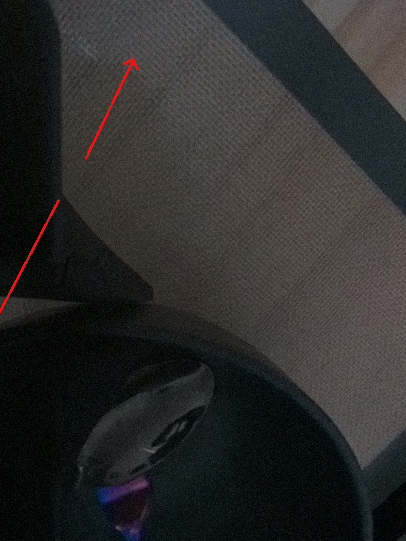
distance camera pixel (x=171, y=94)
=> 14.0cm.
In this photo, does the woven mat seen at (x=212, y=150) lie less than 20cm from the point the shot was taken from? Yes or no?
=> Yes.
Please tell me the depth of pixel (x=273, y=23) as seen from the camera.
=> 13.9cm.
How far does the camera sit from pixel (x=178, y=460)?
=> 14.7cm.
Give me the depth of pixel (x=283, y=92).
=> 14.5cm.
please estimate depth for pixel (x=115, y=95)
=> 13.8cm.
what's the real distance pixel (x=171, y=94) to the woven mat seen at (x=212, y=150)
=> 2.5cm.
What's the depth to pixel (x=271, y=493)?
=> 13.4cm.
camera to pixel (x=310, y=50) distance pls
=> 14.3cm.
